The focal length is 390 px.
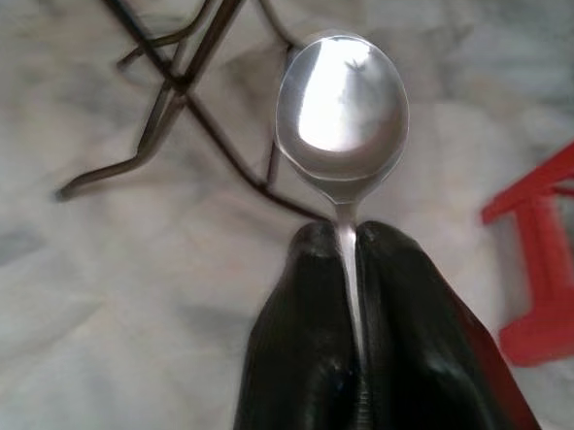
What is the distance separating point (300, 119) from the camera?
0.119m

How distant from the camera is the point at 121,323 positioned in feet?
2.376

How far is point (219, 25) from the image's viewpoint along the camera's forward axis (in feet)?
1.627

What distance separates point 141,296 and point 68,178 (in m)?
0.331

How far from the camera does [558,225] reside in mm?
651

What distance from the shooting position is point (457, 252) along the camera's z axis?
2.729 feet

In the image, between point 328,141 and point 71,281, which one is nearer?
point 328,141

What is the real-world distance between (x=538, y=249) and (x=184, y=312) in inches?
25.68

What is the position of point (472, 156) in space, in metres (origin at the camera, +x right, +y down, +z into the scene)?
(0.465, -0.146, 0.969)

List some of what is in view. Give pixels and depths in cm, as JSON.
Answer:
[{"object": "metal spoon", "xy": [342, 109], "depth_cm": 11.7}]

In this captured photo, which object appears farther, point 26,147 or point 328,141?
point 26,147

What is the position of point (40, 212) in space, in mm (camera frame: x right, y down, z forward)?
(-524, -6, 820)

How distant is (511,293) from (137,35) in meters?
0.818

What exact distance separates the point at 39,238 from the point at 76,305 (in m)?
0.174

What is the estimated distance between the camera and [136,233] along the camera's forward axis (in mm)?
807

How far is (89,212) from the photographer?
825 millimetres

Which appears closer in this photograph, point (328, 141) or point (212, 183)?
point (328, 141)

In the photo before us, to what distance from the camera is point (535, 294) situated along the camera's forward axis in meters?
0.668
